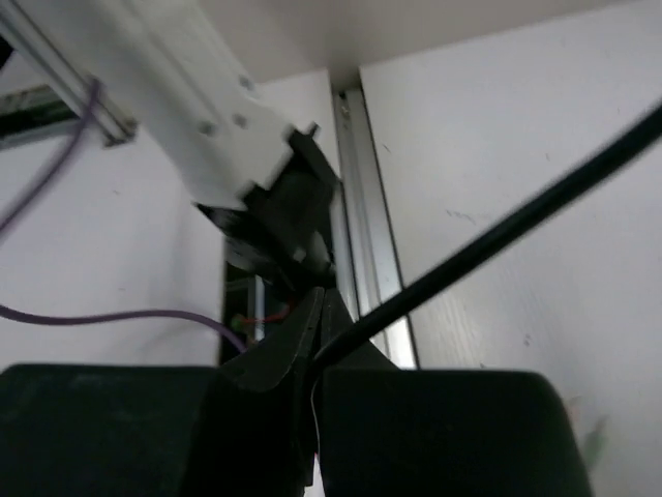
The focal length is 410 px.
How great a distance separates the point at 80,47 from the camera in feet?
0.59

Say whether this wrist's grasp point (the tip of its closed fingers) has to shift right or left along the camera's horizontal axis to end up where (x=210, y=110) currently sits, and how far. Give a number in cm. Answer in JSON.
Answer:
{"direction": "left", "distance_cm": 6.0}

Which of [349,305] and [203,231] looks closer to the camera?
[349,305]

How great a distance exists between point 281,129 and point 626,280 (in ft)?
0.94

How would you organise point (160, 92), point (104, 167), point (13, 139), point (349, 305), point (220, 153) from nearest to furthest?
point (160, 92)
point (220, 153)
point (349, 305)
point (104, 167)
point (13, 139)

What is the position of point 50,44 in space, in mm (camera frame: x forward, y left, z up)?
(437, 316, 219)

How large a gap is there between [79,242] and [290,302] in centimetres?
28.5

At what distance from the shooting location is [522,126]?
0.42 metres

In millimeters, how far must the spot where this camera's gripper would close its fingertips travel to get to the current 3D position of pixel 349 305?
214

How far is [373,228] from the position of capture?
0.40 metres

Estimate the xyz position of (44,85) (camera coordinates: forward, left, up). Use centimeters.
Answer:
(68.2, 50.1, 27.2)

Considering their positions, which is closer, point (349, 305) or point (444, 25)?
point (349, 305)

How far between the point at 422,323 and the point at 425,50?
1.208ft

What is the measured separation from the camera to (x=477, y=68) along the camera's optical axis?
1.573 ft

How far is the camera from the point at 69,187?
1.709 feet

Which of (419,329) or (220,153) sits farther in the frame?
(419,329)

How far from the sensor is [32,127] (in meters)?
0.62

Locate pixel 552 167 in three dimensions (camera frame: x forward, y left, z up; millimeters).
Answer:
(385, -203, 75)

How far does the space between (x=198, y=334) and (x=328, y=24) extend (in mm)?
379

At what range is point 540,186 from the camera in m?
0.38

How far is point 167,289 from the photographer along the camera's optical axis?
401 mm

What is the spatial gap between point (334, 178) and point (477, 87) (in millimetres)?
275

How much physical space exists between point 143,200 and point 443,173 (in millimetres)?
344

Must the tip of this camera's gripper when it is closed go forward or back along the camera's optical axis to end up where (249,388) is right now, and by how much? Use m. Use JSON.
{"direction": "back", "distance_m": 0.107}

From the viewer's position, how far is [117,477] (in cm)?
2.8

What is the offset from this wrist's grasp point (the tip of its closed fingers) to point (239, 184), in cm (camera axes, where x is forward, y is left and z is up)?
(7.9, 5.1, 5.3)

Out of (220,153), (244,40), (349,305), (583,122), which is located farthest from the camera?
(244,40)
